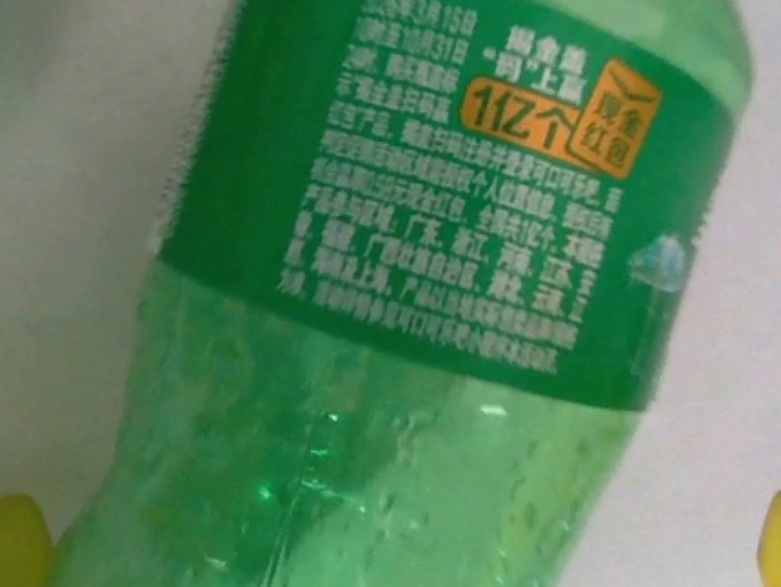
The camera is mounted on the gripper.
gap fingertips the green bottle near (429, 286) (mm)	47
